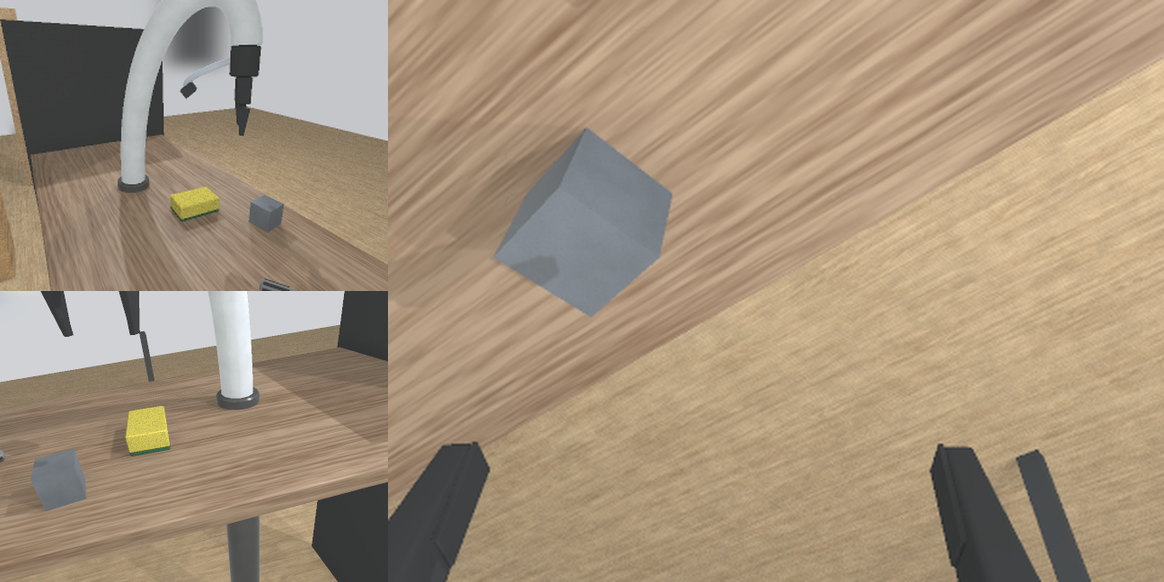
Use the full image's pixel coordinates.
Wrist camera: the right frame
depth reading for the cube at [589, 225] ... 0.272 m.
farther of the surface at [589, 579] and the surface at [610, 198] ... The surface at [589, 579].
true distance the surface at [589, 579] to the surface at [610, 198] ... 2.690 m.
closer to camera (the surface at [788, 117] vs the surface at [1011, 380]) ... The surface at [788, 117].
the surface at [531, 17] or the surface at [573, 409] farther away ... The surface at [573, 409].
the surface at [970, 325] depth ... 1.665 m.
